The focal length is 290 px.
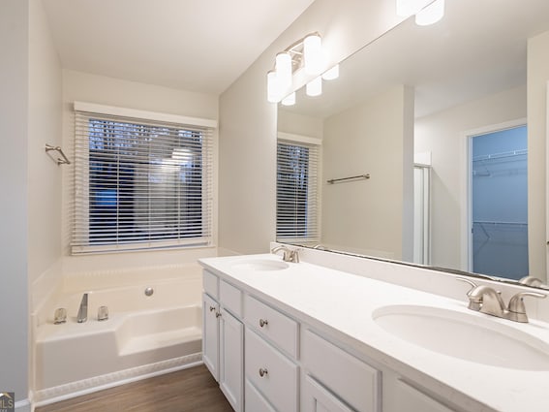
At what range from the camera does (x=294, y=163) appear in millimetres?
2031

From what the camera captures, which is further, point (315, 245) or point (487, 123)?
point (315, 245)

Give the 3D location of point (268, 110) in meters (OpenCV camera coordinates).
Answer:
(-0.05, -0.75, 2.29)

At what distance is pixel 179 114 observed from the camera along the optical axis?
3.07 meters

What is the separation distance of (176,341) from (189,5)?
2.32 m

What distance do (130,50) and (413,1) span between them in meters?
2.11

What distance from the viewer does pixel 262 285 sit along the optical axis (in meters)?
1.25

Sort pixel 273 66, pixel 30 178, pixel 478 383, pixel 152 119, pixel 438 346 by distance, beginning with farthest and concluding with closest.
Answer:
1. pixel 152 119
2. pixel 273 66
3. pixel 30 178
4. pixel 438 346
5. pixel 478 383

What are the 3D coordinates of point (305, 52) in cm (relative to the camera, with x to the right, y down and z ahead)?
(19, -93, 177)

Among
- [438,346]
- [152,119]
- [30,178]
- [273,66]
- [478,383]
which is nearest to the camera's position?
[478,383]

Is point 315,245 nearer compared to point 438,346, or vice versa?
point 438,346

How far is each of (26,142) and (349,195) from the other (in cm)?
177

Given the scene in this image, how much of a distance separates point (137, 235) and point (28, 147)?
154cm

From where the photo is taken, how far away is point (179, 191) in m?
3.11

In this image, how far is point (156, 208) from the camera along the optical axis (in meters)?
2.99

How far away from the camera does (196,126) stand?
3.15m

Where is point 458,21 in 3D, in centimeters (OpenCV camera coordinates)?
(68, -68, 110)

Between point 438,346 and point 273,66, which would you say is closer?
point 438,346

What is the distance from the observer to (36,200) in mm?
1656

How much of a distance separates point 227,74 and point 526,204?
2519 mm

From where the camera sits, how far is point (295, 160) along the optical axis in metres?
2.02

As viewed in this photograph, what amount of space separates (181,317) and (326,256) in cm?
142

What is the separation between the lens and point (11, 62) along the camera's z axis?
4.76 ft
